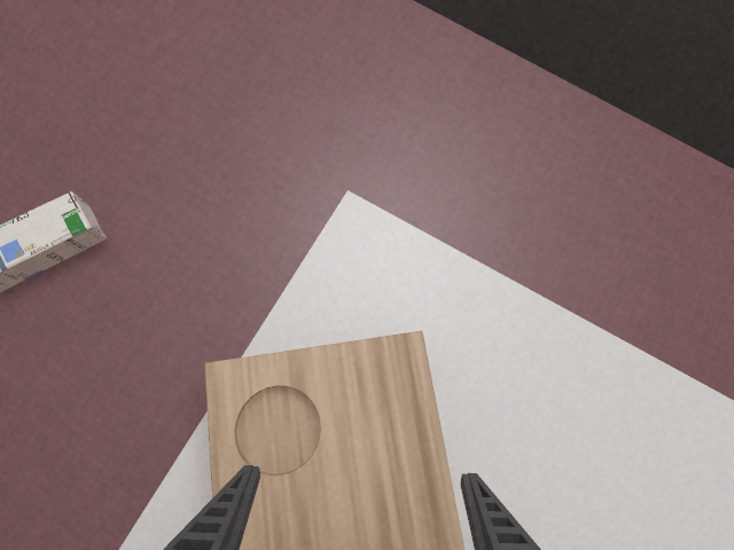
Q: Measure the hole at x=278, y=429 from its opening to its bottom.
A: 5 mm
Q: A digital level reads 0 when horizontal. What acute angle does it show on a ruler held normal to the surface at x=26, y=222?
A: 90°
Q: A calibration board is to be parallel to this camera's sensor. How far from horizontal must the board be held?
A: 17°
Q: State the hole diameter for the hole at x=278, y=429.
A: 38 mm
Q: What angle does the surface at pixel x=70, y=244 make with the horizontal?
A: 89°
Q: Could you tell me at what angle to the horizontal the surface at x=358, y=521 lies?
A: 0°
